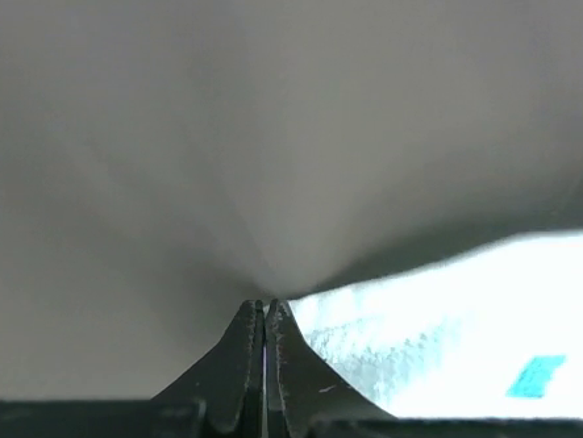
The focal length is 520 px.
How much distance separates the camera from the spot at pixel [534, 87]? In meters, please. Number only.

0.161

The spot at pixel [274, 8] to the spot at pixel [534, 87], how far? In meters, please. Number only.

0.083

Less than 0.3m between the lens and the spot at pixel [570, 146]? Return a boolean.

True

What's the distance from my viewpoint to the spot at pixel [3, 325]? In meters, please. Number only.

0.139

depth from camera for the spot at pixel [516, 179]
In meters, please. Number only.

0.168

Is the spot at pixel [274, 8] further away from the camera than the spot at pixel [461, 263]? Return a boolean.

False

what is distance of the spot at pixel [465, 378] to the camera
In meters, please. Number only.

0.177

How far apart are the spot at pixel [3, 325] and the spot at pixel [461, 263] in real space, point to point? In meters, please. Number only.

0.140

